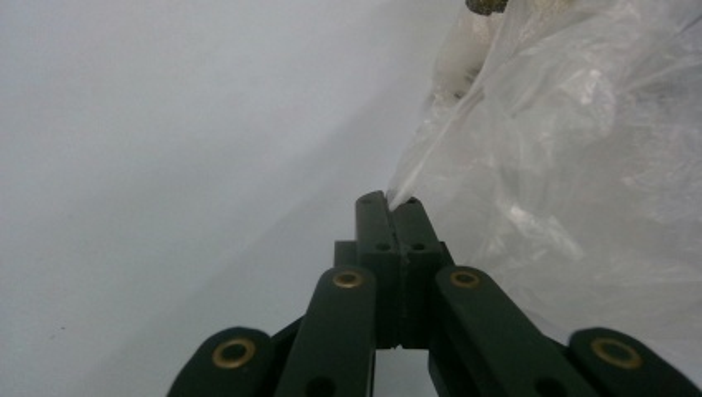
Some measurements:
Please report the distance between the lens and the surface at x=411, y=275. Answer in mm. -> ~79 mm
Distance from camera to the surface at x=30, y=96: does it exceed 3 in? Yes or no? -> yes
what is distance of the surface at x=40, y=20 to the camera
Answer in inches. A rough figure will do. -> ~8 in
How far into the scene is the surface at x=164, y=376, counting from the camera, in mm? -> ~110 mm
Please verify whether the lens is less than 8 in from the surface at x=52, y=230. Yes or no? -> yes
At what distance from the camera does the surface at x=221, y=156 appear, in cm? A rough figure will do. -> ~16 cm
